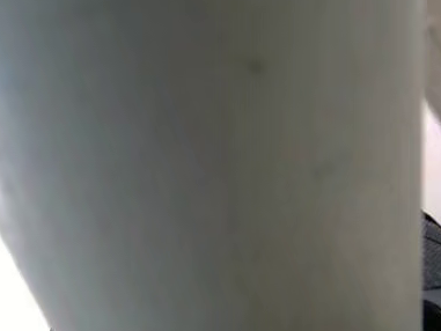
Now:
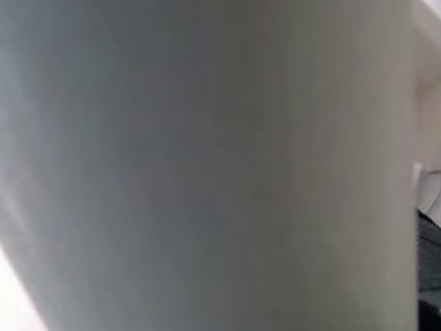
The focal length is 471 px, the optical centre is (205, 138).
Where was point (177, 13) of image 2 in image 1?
out of view
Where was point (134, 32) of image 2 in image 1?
out of view
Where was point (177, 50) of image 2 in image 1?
out of view
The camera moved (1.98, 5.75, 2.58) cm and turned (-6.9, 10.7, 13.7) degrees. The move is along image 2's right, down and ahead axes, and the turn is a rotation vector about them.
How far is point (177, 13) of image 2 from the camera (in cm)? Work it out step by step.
Match in image 1: out of view, so can't triangulate
Estimated depth ≈ 4.2 cm
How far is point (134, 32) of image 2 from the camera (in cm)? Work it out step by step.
Match in image 1: out of view, so can't triangulate
Estimated depth ≈ 4.2 cm
